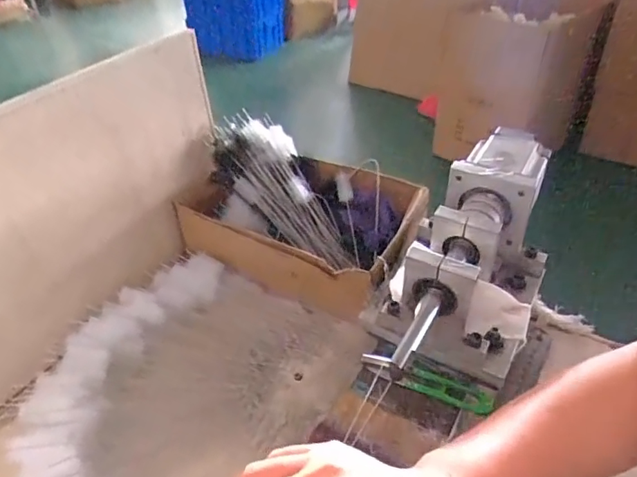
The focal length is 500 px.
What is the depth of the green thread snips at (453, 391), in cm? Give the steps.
Opposite edges: (403, 375), (495, 407)
Physical size ≈ 9.0 cm
Size in pixels = √((495 − 403)² + (407 − 375)²) = 97 px
Depth = focal length × physical size ÷ size in pixels = 500 × 9.0 ÷ 97 = 46.4 cm
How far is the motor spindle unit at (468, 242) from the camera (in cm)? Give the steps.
Opposite edges: (510, 128), (399, 375)
Physical size ≈ 26.8 cm
Size in pixels = √((510 − 399)² + (375 − 128)²) = 271 px
Depth = focal length × physical size ÷ size in pixels = 500 × 26.8 ÷ 271 = 49.4 cm
